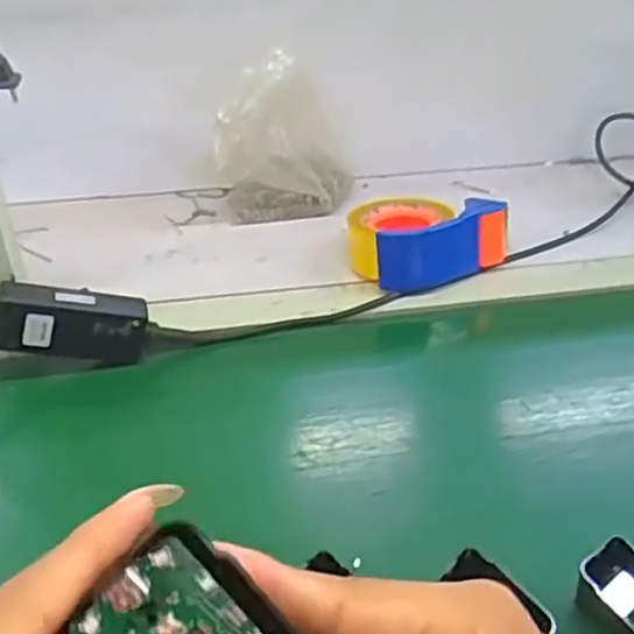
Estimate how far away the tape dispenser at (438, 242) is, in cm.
80.4
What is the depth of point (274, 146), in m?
0.821
